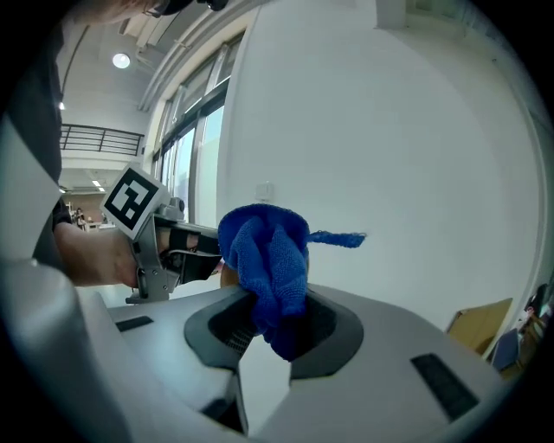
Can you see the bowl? no
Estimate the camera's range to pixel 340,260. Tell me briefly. I'd estimate 19.7 inches.
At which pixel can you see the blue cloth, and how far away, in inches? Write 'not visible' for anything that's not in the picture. 265,259, 3.7 inches
